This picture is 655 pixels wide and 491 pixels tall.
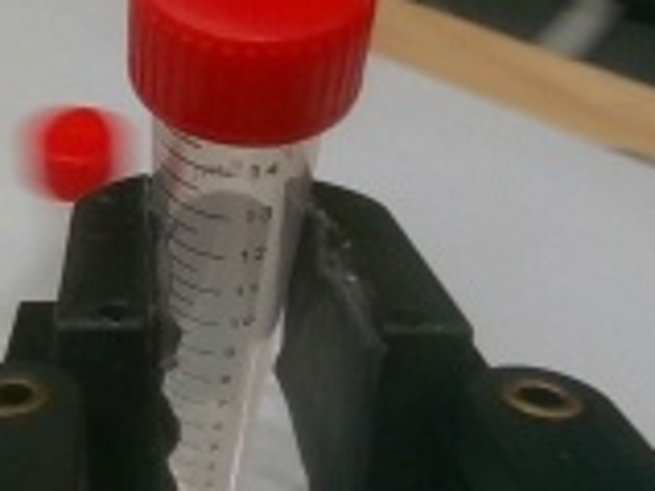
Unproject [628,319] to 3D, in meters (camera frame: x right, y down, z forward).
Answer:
(0.105, 0.026, 0.353)

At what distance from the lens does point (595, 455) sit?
0.226 ft

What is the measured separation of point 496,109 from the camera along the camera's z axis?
43.6 cm

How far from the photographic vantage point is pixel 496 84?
487 millimetres

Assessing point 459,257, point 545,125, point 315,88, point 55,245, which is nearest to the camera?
point 315,88

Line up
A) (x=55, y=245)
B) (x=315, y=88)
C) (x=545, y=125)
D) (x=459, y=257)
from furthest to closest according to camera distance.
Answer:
1. (x=545, y=125)
2. (x=459, y=257)
3. (x=55, y=245)
4. (x=315, y=88)

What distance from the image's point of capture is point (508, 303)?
0.35 meters

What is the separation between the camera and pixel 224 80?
0.06m

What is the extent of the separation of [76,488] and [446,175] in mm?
346

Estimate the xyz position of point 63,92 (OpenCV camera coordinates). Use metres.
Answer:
(-0.120, -0.070, 0.393)

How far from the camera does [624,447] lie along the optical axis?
7.0 centimetres

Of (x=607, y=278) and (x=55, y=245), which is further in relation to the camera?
(x=607, y=278)

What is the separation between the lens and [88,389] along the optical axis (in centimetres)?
7.3

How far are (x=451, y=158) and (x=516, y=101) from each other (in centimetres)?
9.2

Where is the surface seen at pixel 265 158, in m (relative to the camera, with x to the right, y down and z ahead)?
(-0.005, -0.007, 0.072)

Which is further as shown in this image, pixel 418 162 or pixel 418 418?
pixel 418 162

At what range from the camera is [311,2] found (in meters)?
0.06

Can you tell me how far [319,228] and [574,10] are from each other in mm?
1767

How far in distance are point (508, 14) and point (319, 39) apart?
70.96 inches

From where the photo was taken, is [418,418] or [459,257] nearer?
[418,418]

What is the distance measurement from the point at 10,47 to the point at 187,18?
0.39m

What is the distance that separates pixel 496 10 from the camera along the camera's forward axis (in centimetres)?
178.5
